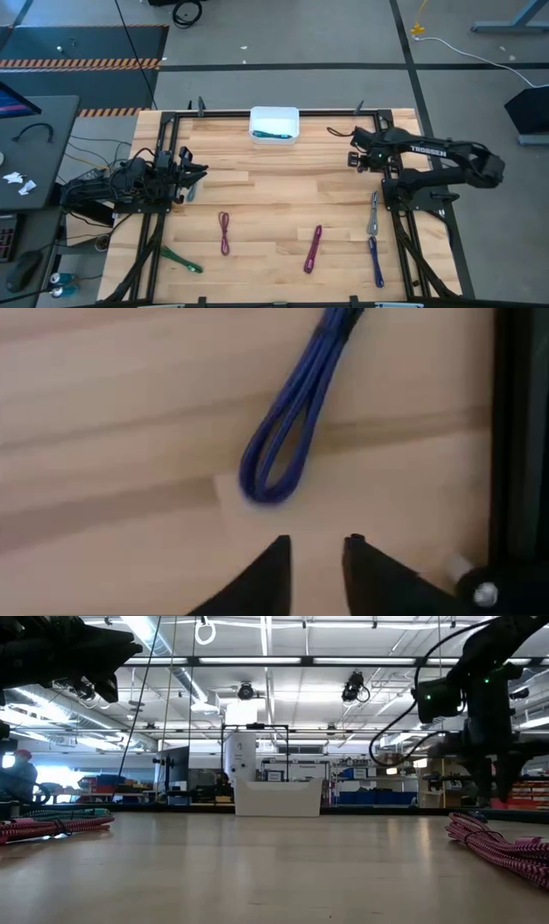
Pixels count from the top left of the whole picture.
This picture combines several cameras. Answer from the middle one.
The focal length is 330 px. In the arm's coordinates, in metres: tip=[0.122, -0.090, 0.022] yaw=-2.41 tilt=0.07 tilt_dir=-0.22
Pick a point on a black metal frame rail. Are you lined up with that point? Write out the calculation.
Black metal frame rail: at (534, 428)
Going straight down, the gripper lands at: (317, 502)
Offset right in the picture ~ 0.084 m
Offset up in the picture ~ 0.036 m
Picture right, in the arm's axes = (cos(yaw), sin(yaw)) = (cos(-2.41), sin(-2.41)) = (-0.744, -0.668)
Picture up, in the arm's axes = (-sin(yaw), cos(yaw)) = (0.668, -0.744)
Move = offset right * picture right + offset up * picture up = 0.084 * (-0.744, -0.668) + 0.036 * (0.668, -0.744) = (-0.038, -0.083) m
Goal = tip + move = (0.122, -0.090) + (-0.038, -0.083) = (0.084, -0.173) m
Length of the move = sqrt((-0.038)**2 + (-0.083)**2) = 0.091 m
Lined up (within 0.02 m)? 0.091 >= 0.02, so no
